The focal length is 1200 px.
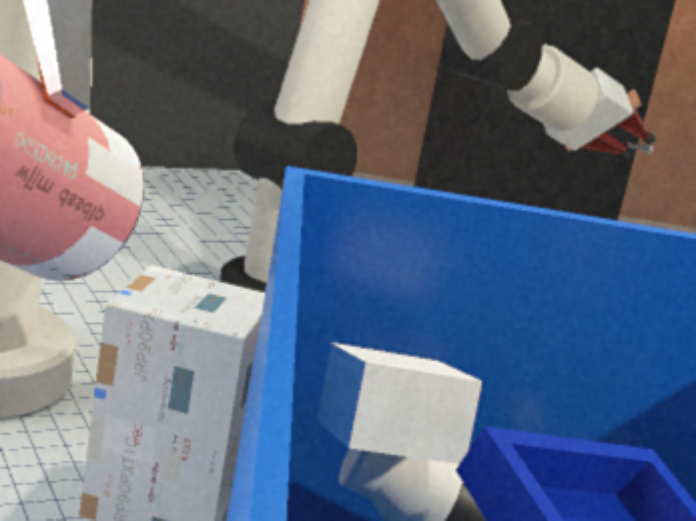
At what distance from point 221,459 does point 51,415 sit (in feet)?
0.572

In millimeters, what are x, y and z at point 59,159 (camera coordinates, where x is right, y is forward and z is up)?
(-102, 421, 36)

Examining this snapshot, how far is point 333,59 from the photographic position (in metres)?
0.889

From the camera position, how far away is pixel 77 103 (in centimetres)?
42.5

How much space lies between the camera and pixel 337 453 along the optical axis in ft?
2.008

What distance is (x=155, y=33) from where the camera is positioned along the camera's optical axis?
4.049 feet

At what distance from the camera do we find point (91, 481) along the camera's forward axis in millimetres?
648

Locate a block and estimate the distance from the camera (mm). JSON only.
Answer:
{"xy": [398, 403], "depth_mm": 492}

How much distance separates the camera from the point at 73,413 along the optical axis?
761 millimetres

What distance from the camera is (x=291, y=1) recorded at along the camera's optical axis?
1.287 m

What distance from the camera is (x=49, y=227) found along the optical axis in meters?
0.432

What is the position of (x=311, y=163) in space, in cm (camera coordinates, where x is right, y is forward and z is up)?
(-2.7, 89.1, 7.3)

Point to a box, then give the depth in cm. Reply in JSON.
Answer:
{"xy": [169, 405], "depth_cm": 62.4}
